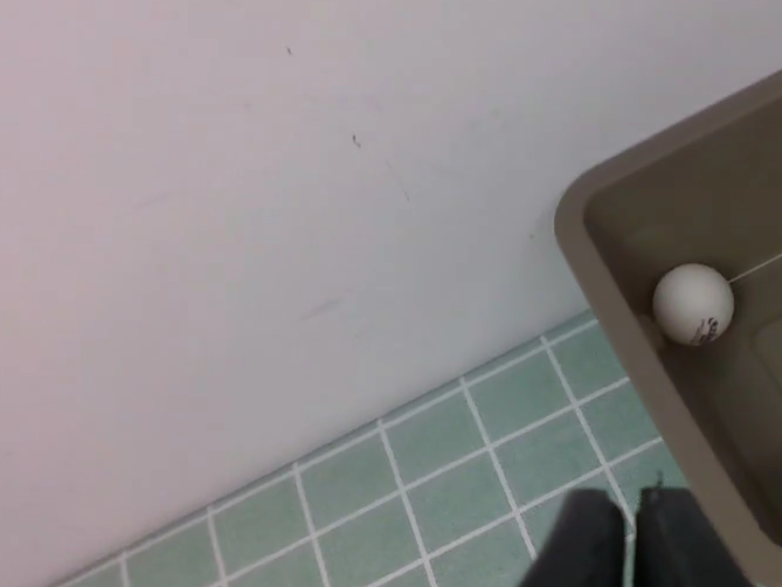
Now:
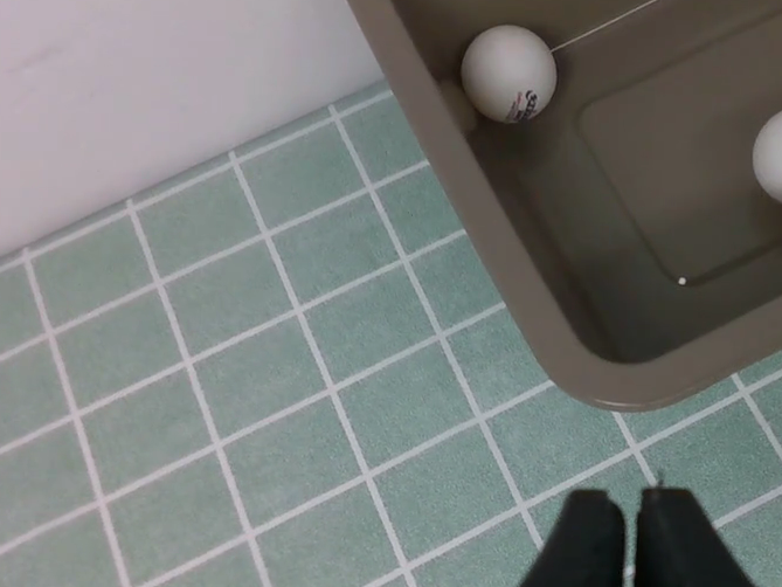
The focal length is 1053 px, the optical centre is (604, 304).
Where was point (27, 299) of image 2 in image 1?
[297, 507]
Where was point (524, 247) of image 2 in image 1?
[713, 454]
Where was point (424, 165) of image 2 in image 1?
[623, 382]
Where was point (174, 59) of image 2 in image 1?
[422, 305]
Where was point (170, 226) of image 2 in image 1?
[412, 441]
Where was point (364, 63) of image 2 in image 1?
[570, 299]
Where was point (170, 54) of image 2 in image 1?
[419, 301]
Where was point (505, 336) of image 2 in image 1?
hidden
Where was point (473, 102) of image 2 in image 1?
[663, 329]
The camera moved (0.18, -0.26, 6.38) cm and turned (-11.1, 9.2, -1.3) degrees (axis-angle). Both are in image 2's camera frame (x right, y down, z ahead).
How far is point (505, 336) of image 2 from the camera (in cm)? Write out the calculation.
Match in image 1: hidden, so can't triangulate
Estimated depth ≈ 42.4 cm
